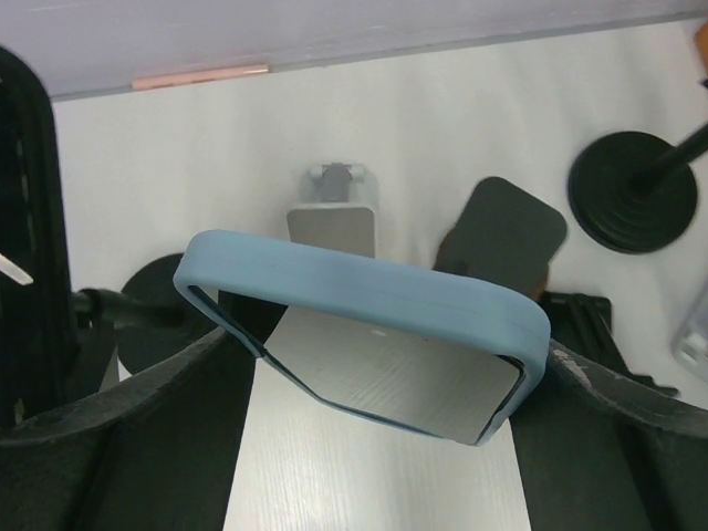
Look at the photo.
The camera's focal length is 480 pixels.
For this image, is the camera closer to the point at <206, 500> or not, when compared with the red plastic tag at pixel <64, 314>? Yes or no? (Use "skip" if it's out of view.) skip
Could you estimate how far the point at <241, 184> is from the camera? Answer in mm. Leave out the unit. 431
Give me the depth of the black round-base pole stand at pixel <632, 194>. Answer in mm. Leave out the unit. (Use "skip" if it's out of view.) 394
